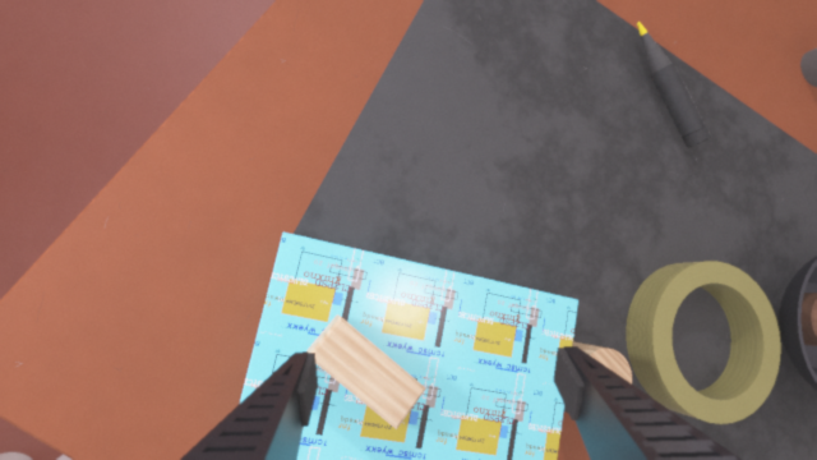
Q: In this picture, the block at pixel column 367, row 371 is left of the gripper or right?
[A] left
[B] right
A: A
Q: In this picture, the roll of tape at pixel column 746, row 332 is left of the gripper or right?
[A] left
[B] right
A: B
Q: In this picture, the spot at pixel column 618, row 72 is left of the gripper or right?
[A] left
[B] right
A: B
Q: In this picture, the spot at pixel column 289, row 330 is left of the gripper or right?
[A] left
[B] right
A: A
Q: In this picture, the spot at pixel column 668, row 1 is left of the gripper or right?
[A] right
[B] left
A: A
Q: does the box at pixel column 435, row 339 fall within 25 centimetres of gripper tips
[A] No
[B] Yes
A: B
